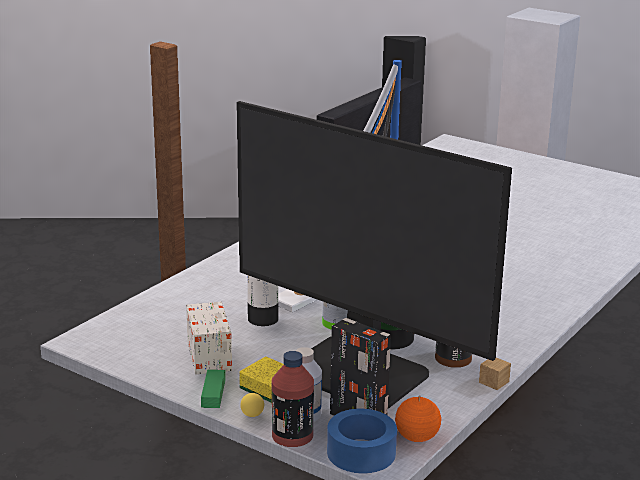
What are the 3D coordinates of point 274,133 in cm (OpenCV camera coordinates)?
(-7.8, -18.3, 196.3)

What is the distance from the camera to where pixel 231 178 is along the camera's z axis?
4.53 m

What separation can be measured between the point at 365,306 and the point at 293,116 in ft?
1.14

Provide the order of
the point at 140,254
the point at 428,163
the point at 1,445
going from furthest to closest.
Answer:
the point at 140,254 → the point at 1,445 → the point at 428,163

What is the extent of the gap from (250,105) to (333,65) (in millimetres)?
2423

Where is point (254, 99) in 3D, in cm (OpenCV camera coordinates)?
(-25.2, -54.0, 439.8)

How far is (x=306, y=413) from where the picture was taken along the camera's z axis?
5.938ft

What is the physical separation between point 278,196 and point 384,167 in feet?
0.80

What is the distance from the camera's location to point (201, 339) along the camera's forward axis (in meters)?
2.00

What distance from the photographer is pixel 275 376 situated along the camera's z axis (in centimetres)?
180.8

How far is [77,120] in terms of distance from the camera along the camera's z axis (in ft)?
14.45

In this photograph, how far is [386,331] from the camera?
210.5 cm

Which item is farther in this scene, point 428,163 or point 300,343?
point 300,343

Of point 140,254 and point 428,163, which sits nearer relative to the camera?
point 428,163

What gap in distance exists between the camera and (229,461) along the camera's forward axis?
10.064 ft

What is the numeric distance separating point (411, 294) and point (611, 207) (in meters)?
1.04

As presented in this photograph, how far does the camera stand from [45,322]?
3768 millimetres
